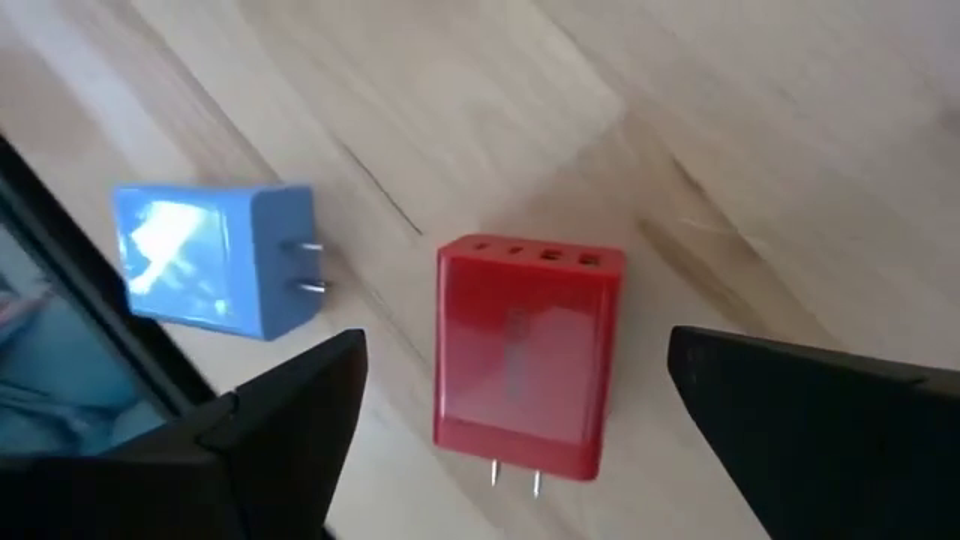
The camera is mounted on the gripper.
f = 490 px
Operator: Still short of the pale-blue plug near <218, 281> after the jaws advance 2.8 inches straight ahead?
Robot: No.
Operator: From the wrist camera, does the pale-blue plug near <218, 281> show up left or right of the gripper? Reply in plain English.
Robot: In the photo, the pale-blue plug near <218, 281> is found to the left of the gripper.
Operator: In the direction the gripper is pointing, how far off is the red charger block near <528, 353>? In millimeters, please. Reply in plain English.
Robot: The forward offset of the red charger block near <528, 353> from the gripper's fingertips along the approach axis is 6 millimeters.
